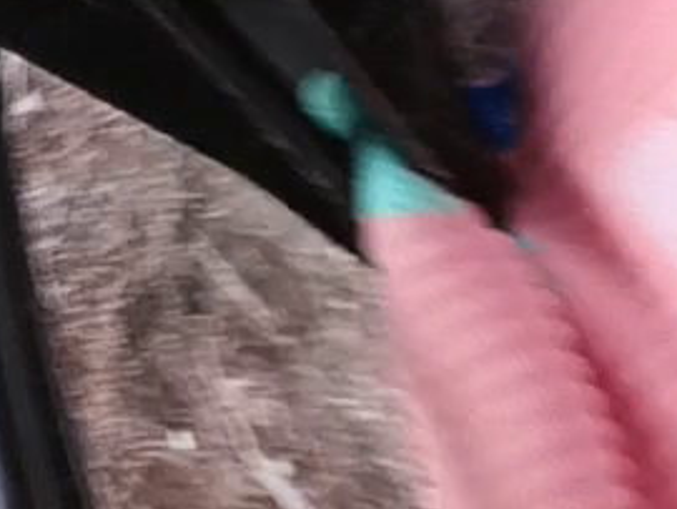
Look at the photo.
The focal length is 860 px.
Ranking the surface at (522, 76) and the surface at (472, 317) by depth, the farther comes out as the surface at (522, 76).
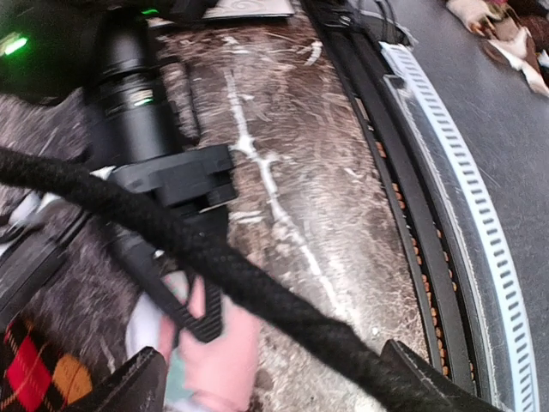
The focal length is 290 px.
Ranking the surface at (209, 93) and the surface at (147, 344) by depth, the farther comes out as the surface at (209, 93).
